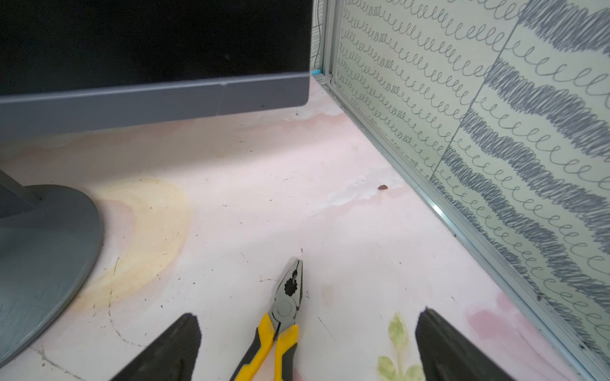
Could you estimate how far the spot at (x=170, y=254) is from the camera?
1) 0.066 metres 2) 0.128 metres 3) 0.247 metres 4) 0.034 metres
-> 3) 0.247 metres
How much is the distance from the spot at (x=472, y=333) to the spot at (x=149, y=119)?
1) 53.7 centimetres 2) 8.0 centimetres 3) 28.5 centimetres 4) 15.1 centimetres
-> 3) 28.5 centimetres
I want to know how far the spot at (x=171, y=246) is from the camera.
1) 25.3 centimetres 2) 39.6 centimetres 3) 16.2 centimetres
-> 1) 25.3 centimetres
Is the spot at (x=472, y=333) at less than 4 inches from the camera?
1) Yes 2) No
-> 2) No
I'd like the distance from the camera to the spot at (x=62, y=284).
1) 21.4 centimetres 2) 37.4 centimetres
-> 1) 21.4 centimetres
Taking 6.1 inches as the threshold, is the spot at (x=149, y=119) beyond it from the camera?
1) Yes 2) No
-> 2) No
